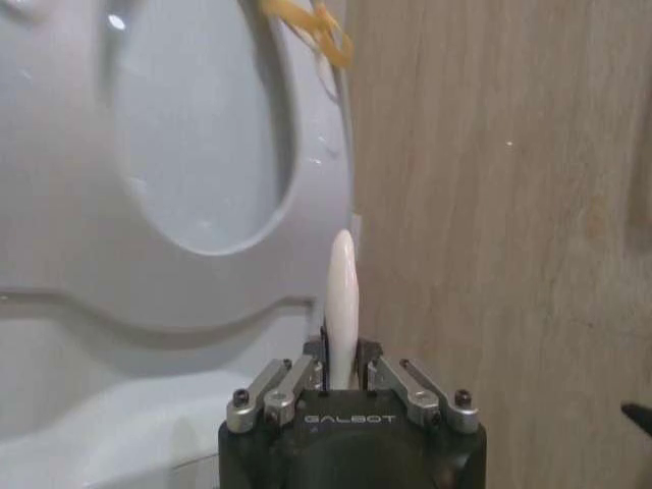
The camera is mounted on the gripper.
1. Between point (523, 93) and the handle @ (341, 290), what's closest to the camera?
The handle @ (341, 290).
2. Is point (192, 106) nearer to the point the photo was taken from than point (465, 197)? Return a boolean.
True
3. Depth reading at point (101, 411)? (Unit: centimeters)
29.3 cm.
4. Which one is farther, camera-wise: point (235, 133) or point (577, 146)?
Point (577, 146).
5. How long would a straight line from point (465, 197) to the handle @ (341, 290) be? (Unit: centimeters)
50.3 cm.
6. I'd like the distance from the camera to point (255, 409). (Unit: centimeters)
13.4 cm.
